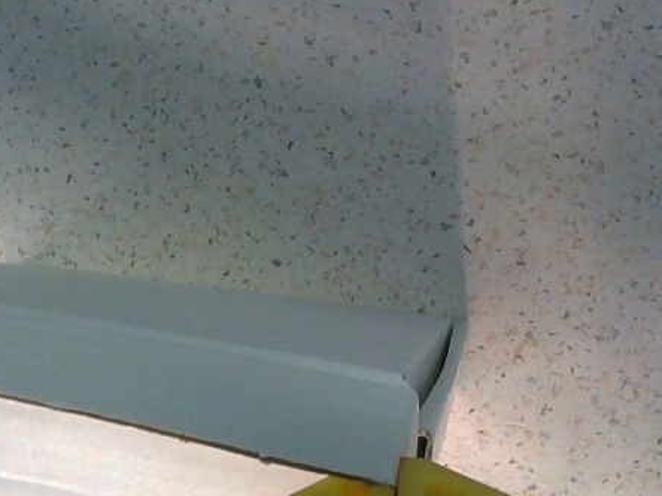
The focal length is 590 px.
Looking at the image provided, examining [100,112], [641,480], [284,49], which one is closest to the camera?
[641,480]

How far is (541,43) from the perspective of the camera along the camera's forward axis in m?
0.216

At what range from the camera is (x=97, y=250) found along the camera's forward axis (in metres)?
0.268

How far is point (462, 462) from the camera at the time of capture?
223 mm

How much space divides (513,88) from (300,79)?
85mm

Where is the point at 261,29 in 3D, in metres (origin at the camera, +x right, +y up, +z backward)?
(-0.028, 0.090, -0.247)

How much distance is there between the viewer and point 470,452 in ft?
0.730

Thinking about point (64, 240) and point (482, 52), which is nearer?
point (482, 52)

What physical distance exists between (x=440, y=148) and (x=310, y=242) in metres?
0.064

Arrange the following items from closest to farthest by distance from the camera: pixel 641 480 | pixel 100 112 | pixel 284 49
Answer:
pixel 641 480
pixel 284 49
pixel 100 112

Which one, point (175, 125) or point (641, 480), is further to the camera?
point (175, 125)

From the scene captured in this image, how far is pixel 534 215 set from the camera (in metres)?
0.216

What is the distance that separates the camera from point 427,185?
0.746 feet

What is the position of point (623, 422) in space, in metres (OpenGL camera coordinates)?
(0.110, -0.066, -0.206)

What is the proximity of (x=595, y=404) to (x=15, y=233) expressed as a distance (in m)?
0.261

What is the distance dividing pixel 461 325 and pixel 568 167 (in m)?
0.072

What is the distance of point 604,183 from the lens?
20.9 cm

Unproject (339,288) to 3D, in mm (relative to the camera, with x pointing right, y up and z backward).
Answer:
(4, -16, -237)

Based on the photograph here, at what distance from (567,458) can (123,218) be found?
0.210 metres

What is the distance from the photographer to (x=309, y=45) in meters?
0.241

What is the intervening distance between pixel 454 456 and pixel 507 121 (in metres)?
0.133

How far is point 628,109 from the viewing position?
0.679 ft
